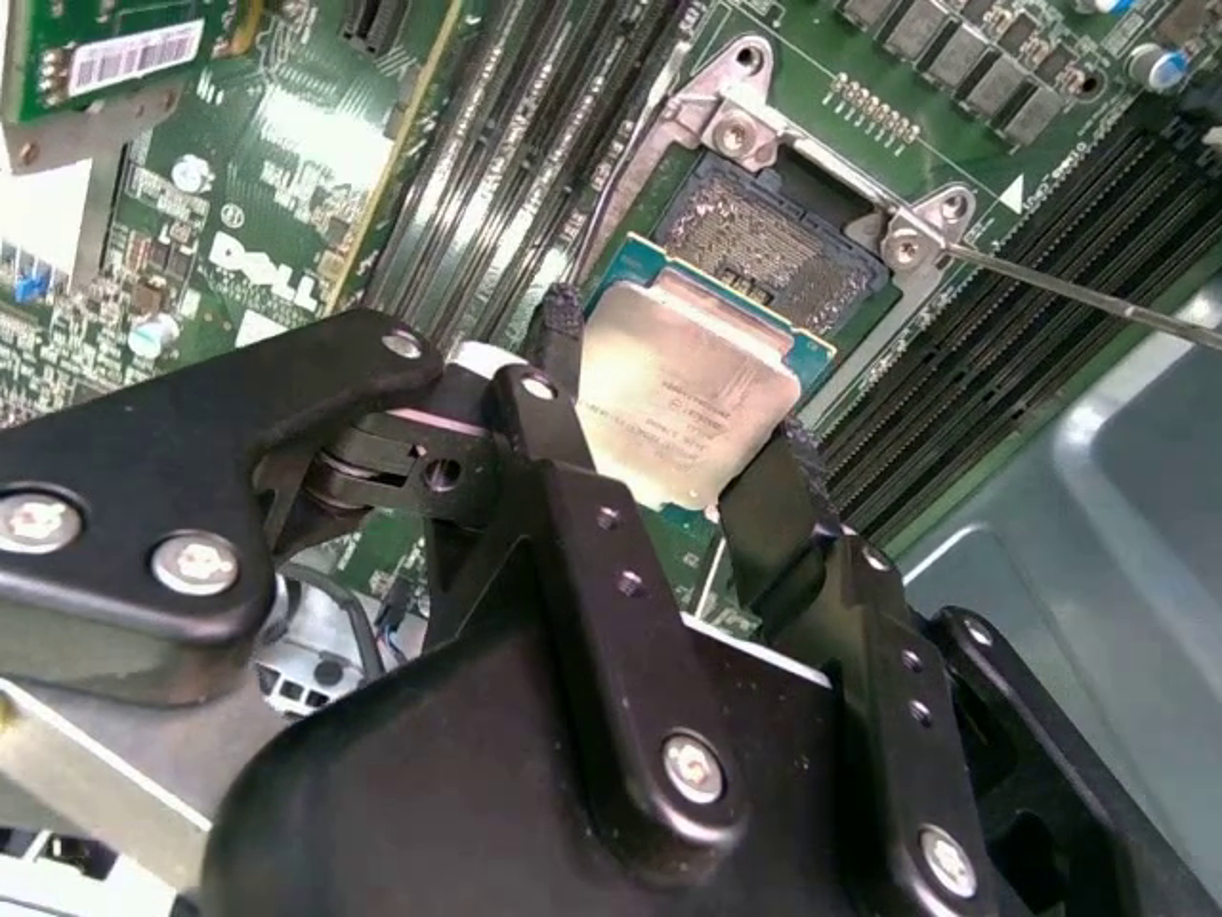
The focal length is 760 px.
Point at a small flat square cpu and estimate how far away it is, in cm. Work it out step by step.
Position in the image: (692, 363)
Edge pixels: (582, 335), (765, 439)
Apparent size = √((765 − 582)² + (439 − 335)²) = 210 px
True size ≈ 4.2 cm
Depth = focal length × true size ÷ apparent size = 760 × 4.2 ÷ 210 = 15.2 cm
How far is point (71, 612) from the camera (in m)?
0.054
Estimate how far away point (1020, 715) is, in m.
0.099
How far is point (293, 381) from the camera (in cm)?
8.7
